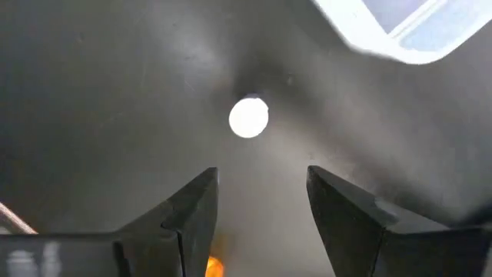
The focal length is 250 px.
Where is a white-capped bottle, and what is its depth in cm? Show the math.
Position in the image: (249, 116)
Endpoints: (233, 132), (264, 102)
Size in the image = √((264 − 233)² + (132 − 102)²) = 43 px
True size ≈ 3.1 cm
Distance = focal length × true size ÷ size in the image = 250 × 3.1 ÷ 43 = 18.0 cm
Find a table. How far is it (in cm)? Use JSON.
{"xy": [91, 85], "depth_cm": 25.1}
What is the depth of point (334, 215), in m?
0.082
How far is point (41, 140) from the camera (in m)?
0.274
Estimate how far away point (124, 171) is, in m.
0.273
